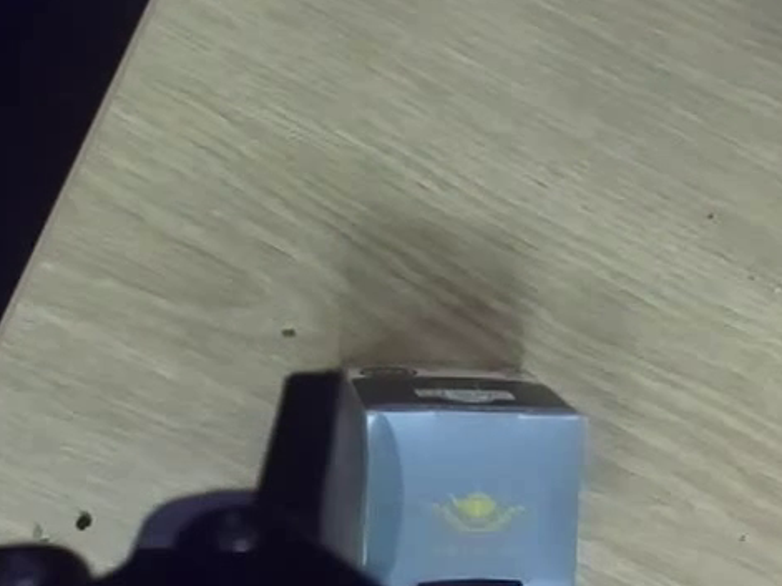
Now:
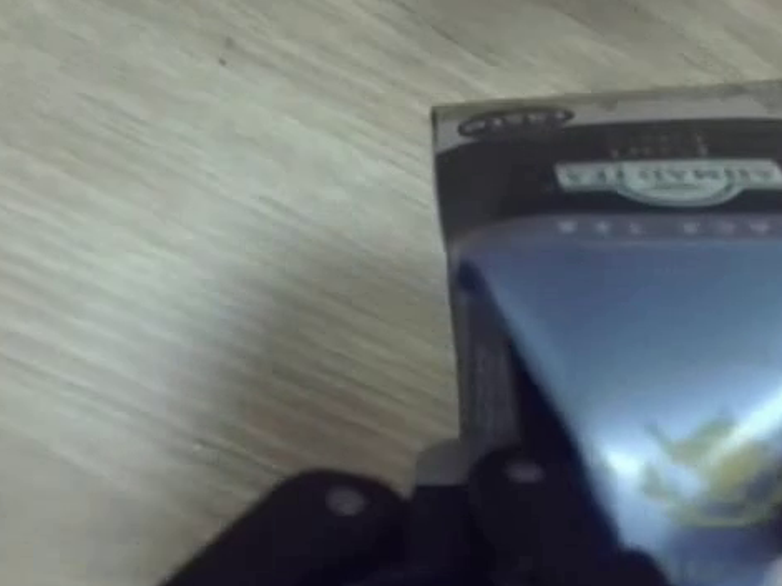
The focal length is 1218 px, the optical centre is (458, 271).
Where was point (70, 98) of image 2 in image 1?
hidden
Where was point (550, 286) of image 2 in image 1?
moved
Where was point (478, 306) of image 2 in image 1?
moved
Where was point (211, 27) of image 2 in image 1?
hidden
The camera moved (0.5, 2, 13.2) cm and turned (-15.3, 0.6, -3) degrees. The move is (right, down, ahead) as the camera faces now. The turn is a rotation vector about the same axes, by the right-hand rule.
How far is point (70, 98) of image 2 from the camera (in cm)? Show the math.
In image 1: hidden, so can't triangulate
Depth by eye: about 28.7 cm
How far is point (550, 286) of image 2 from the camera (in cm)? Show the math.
In image 1: it moved, so can't triangulate
Depth by eye: about 13.8 cm
